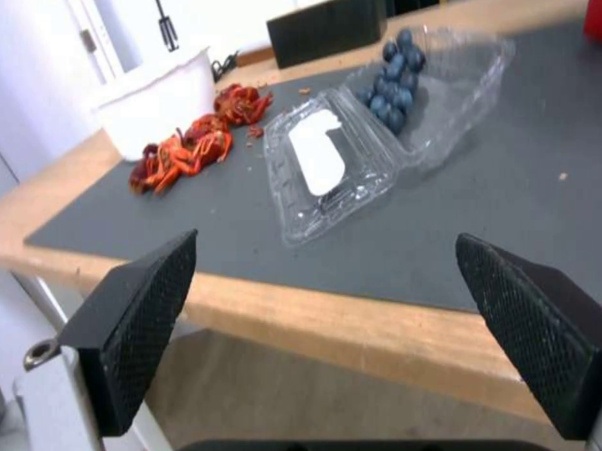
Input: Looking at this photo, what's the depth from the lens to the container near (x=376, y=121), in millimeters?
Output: ~308 mm
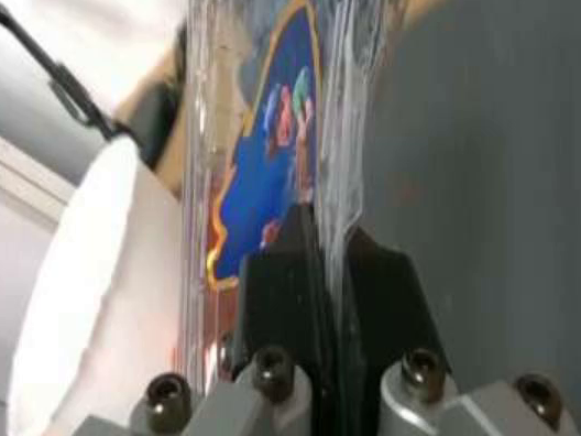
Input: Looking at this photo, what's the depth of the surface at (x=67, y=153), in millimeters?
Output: ~1100 mm
